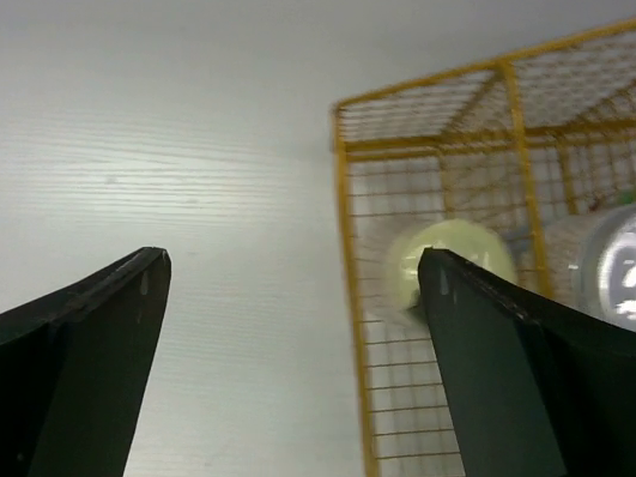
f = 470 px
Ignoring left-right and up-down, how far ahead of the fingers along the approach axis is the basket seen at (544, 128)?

Something like 0.159m.

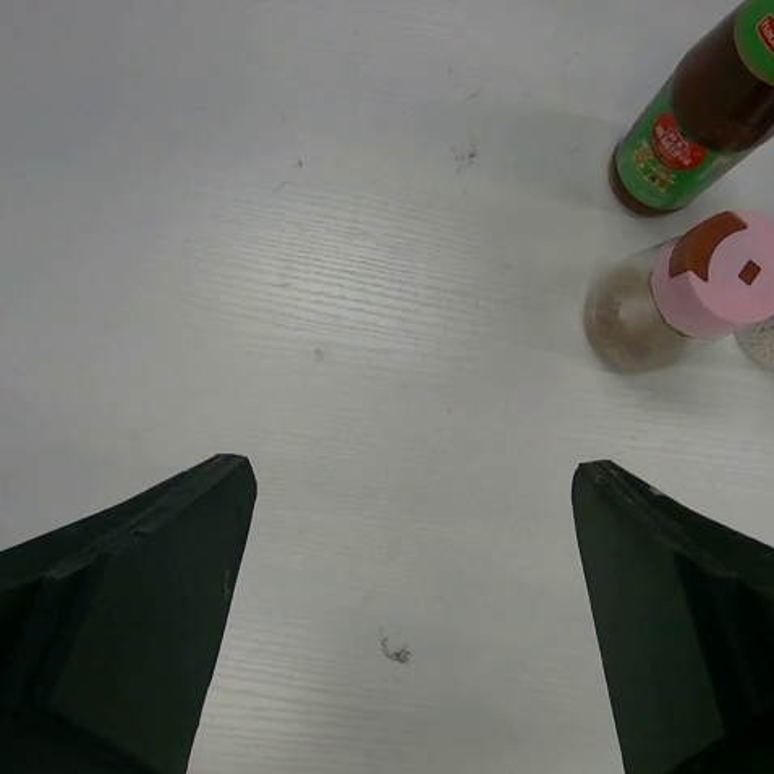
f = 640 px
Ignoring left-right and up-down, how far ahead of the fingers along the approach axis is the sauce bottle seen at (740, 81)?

Something like 0.168m.

